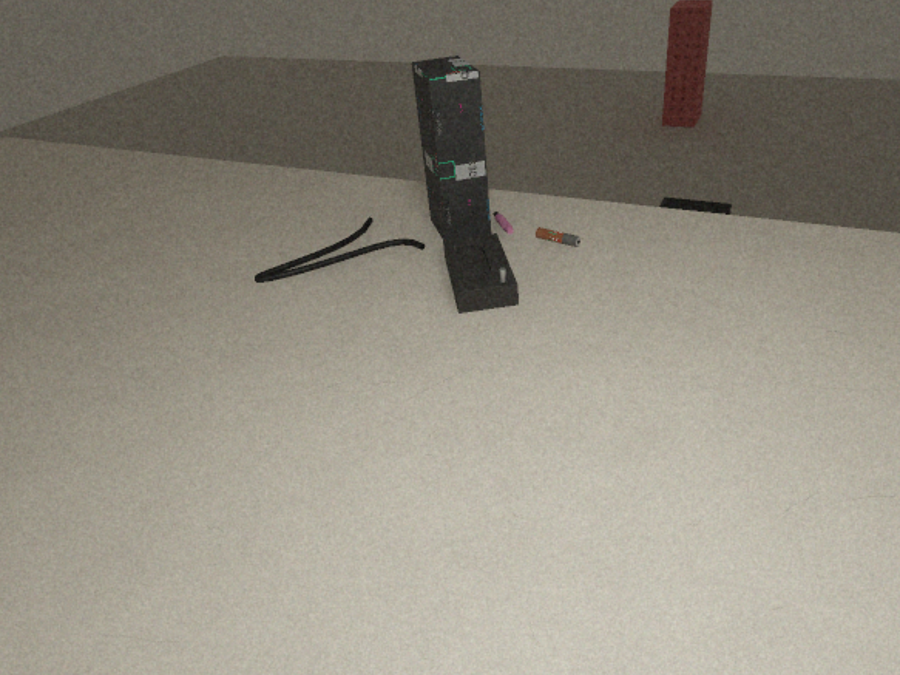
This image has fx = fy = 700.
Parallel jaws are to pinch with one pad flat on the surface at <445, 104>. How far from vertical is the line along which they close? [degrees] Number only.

90

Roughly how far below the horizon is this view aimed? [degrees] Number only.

34

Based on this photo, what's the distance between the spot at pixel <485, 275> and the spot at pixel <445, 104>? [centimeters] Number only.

15.3

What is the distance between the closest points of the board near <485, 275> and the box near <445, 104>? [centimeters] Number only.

2.3

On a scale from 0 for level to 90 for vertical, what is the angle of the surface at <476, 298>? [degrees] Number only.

89

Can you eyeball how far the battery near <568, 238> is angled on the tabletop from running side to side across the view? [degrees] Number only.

37

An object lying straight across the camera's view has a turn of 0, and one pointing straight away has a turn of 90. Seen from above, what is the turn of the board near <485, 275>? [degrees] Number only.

83

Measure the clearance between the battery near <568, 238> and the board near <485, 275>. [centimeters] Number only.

4.2

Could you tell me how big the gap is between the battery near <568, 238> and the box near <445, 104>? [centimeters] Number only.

4.3

